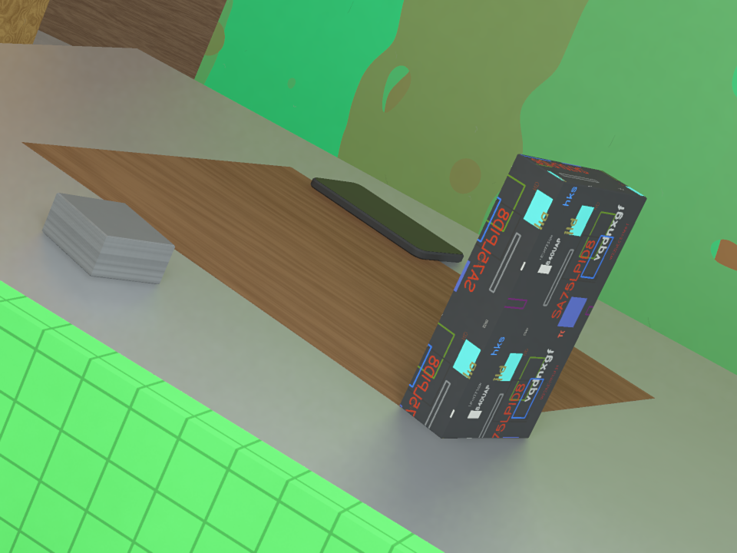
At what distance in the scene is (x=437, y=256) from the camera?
157.0cm

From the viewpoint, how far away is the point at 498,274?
1139mm

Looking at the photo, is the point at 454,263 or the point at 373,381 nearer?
the point at 373,381

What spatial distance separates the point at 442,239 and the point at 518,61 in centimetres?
34.0

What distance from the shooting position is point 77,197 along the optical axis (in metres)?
1.206

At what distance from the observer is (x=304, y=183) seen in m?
1.631

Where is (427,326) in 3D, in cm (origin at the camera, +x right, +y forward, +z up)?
(4.6, 138.0, -3.9)

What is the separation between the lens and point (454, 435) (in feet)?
3.833

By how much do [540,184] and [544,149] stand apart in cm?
76.9

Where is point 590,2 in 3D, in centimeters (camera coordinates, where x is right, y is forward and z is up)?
(22.9, 185.0, 28.2)

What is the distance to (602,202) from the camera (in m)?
1.151

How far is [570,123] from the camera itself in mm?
1871

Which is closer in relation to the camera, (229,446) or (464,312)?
(229,446)

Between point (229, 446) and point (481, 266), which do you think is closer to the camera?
point (229, 446)

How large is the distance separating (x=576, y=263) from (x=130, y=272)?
0.962 feet

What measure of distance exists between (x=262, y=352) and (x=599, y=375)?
0.387 meters

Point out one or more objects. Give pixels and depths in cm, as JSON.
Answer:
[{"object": "phone", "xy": [388, 220], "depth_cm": 159.9}, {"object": "block", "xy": [107, 239], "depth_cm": 115.9}]

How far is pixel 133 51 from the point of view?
184.6cm
